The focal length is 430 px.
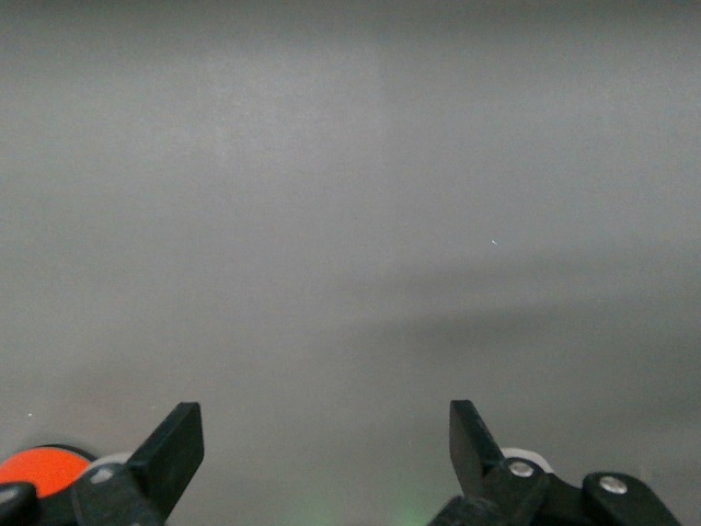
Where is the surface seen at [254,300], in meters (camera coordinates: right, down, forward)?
(-0.140, 0.047, 0.598)

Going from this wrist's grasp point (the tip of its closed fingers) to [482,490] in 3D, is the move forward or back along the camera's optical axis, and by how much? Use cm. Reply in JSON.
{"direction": "back", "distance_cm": 6.4}

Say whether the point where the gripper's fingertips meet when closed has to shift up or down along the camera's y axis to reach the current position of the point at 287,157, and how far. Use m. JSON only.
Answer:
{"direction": "up", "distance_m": 0.207}

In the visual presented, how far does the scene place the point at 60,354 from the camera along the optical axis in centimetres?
61.2

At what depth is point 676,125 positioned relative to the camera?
1.809 ft

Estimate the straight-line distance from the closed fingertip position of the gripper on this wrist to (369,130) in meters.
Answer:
0.455

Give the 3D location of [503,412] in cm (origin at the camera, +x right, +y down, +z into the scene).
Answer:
(22.6, 21.9, 63.8)

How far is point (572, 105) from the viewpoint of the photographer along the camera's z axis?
0.545 metres

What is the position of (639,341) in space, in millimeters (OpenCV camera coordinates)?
(418, 108, 616)

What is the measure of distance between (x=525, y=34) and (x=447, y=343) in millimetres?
418

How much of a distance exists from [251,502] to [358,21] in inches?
28.10

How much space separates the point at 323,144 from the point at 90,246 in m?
0.349

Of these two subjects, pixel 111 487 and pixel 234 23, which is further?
pixel 234 23

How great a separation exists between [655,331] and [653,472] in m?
0.238

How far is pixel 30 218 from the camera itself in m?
0.570

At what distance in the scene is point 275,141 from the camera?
552mm

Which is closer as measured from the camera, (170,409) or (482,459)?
(482,459)

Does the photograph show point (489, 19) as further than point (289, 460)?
No

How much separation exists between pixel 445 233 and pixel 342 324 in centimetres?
19.2

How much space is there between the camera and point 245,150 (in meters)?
0.553

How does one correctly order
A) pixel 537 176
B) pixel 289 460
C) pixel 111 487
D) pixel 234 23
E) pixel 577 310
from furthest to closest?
pixel 289 460
pixel 577 310
pixel 537 176
pixel 234 23
pixel 111 487

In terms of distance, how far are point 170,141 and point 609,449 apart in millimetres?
785

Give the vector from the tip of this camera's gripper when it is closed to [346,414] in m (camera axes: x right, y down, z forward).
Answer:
(-0.001, 0.159, 0.472)

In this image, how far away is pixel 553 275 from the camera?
0.593 meters

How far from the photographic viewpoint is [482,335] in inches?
24.06

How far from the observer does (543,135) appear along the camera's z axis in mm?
553

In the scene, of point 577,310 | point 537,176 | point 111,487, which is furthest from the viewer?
point 577,310
